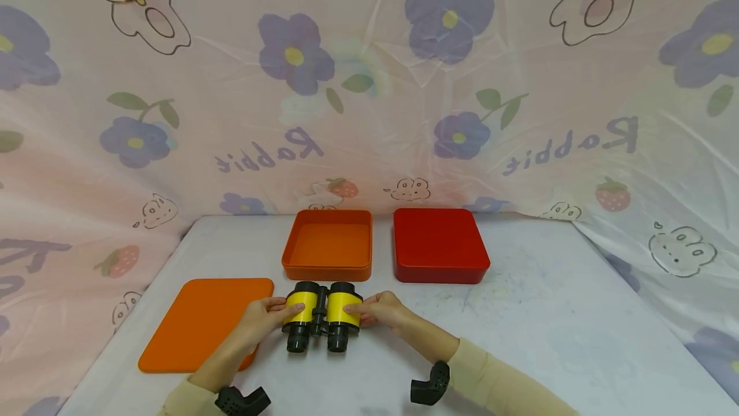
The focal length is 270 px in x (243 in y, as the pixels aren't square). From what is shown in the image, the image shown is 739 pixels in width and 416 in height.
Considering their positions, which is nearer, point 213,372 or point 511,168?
point 213,372

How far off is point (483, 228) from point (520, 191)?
0.453 ft

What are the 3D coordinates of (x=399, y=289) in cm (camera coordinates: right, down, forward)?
(6.5, 18.7, 54.8)

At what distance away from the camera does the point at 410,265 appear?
54.5 cm

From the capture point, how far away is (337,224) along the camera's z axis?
608 millimetres

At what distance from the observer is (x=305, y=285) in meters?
0.500

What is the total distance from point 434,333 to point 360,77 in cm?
43.5

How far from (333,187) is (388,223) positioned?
0.556 ft

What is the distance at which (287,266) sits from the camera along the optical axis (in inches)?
21.79

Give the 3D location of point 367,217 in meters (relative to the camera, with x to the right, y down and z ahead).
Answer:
(0.000, 0.027, 0.631)

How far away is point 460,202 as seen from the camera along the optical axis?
65.0 cm

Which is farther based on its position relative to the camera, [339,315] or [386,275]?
[386,275]

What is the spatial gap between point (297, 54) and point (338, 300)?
0.442 metres

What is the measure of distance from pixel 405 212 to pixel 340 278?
21.8cm

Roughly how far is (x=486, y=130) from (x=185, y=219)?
28.30 inches

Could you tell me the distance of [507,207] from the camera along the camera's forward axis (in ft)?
2.259

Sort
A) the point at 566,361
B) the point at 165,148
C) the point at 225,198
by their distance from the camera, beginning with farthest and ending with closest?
the point at 225,198
the point at 165,148
the point at 566,361

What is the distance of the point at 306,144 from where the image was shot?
527mm

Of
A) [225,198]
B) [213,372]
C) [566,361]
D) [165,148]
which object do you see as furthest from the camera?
[225,198]

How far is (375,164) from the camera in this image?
0.546 metres

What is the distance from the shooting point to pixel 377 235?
652 millimetres

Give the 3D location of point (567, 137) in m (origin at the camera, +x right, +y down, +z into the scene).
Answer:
(0.396, -0.155, 0.536)

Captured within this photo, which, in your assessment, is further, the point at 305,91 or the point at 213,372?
the point at 305,91
